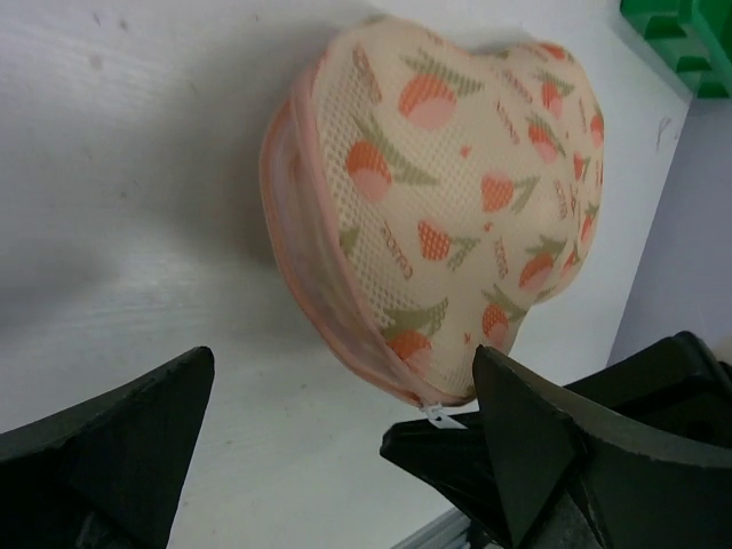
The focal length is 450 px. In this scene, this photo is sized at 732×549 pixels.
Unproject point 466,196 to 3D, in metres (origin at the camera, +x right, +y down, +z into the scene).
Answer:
(0.038, -0.034, 0.183)

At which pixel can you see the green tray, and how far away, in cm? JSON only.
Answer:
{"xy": [685, 34], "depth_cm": 39.7}

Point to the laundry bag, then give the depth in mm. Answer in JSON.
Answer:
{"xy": [458, 195], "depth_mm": 180}

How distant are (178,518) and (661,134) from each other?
26.29 inches

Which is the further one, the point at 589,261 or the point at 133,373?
the point at 589,261

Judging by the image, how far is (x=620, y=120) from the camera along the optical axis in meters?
0.47

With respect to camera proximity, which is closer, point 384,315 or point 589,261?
point 384,315

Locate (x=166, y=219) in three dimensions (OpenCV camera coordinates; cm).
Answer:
(-8.4, -2.4, 17.9)

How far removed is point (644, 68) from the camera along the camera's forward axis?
474 mm

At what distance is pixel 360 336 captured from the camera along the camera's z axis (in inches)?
6.38

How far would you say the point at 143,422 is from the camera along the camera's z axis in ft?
0.32

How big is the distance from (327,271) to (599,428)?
98 mm

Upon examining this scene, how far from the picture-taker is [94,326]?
172 mm

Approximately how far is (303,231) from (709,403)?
14.5 cm

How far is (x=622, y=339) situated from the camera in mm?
734

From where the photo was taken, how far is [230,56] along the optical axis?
0.585 ft

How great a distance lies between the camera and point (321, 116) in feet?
0.48

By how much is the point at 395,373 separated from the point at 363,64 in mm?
112

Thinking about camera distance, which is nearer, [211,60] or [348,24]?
[211,60]
